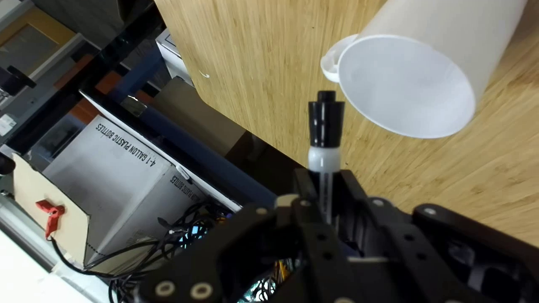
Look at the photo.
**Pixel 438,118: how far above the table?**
75 mm.

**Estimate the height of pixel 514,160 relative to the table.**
0 mm.

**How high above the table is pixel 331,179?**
139 mm.

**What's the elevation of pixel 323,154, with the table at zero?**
133 mm.

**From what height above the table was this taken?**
192 mm.

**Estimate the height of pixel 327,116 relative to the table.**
120 mm.

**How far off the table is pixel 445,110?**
72 mm.

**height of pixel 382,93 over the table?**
72 mm.

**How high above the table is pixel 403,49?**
69 mm.

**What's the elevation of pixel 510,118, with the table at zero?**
0 mm.

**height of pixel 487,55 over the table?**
61 mm.

